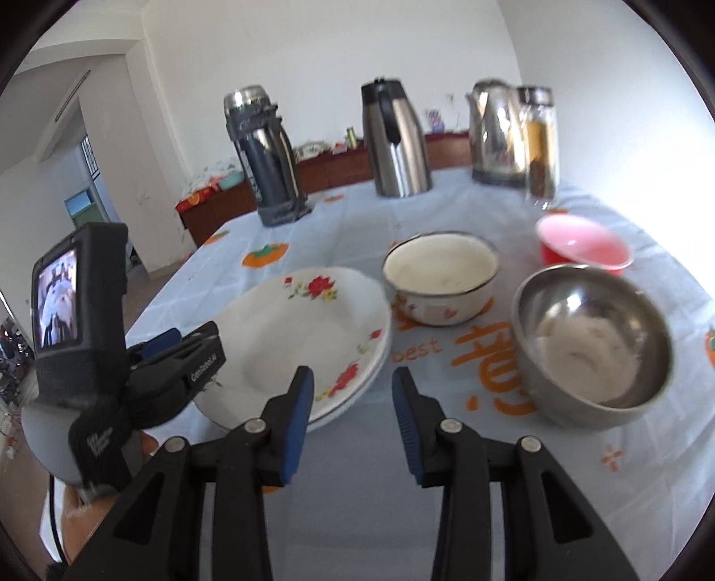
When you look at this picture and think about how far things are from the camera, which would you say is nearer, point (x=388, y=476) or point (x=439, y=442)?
Point (x=439, y=442).
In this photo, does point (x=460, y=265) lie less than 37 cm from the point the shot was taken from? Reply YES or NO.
YES.
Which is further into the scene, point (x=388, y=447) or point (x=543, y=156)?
Point (x=543, y=156).
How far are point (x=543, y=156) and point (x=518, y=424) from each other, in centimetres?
43.2 cm.
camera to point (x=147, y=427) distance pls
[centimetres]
9.1 cm.
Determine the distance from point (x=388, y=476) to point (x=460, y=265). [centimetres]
21.0 cm.
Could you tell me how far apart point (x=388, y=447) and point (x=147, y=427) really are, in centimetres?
14.1 cm.
